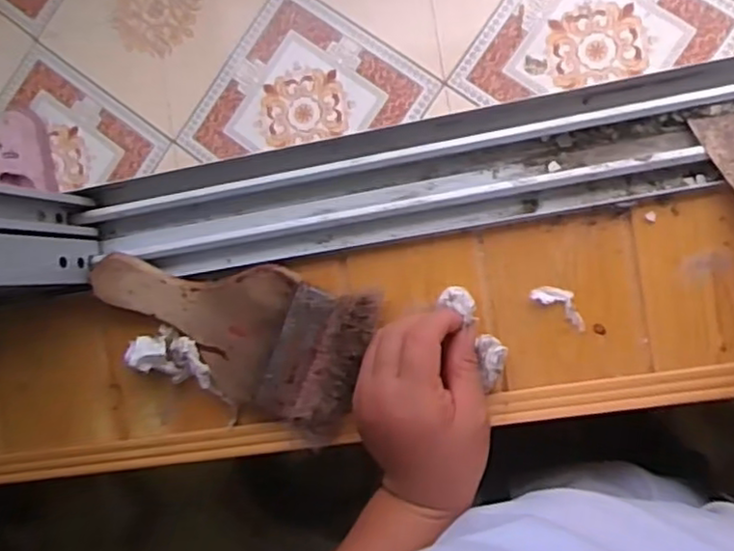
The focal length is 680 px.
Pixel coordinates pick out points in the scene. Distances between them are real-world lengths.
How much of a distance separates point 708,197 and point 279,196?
0.910ft

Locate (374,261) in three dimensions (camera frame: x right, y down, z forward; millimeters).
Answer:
(6, -9, 455)

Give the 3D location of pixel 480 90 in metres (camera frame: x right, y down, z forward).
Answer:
(0.227, -0.368, 1.328)

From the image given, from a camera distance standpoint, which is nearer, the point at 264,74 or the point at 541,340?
the point at 541,340

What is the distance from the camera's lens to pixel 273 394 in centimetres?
45.3

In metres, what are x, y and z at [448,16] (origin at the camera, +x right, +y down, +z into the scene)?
(0.164, -0.517, 1.333)

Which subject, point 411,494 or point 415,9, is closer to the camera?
point 411,494

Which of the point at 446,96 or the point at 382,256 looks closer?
the point at 382,256

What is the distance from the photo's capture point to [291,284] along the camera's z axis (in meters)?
0.441

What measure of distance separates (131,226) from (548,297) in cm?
30.0

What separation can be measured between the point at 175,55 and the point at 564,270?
1273 mm

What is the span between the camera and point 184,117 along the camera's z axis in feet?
4.842

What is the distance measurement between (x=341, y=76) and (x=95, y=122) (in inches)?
22.86

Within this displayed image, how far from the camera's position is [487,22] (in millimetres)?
1312

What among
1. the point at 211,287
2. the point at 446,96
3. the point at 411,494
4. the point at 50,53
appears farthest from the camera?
the point at 50,53

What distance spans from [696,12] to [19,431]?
1.266 m

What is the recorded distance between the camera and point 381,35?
1.360m

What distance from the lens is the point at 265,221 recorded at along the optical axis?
0.475 metres

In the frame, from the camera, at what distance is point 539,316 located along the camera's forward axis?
430mm

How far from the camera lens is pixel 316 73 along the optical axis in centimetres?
139.1

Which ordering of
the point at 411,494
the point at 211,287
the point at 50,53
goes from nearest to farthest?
the point at 411,494, the point at 211,287, the point at 50,53

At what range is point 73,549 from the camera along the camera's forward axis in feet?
4.855

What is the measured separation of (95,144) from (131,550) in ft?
2.995
